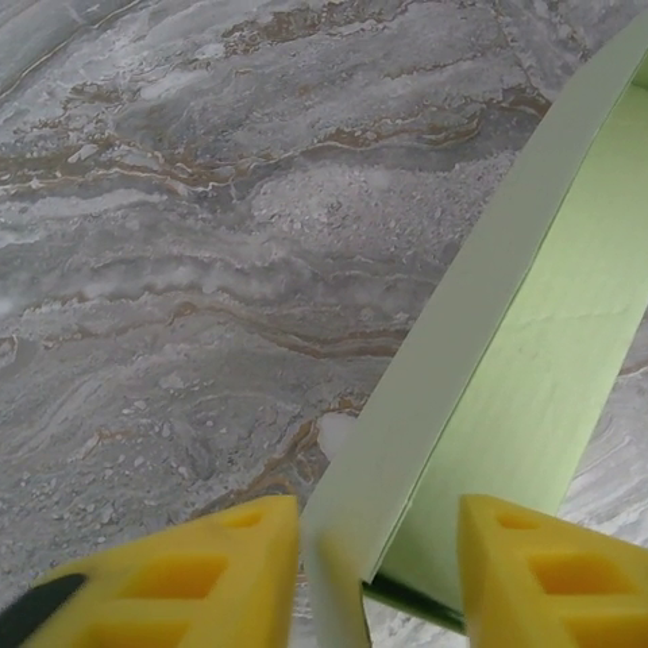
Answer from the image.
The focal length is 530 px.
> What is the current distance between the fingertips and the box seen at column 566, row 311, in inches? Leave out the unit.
2.7
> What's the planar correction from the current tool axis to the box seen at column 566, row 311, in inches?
1.8 to the right, 0.8 up
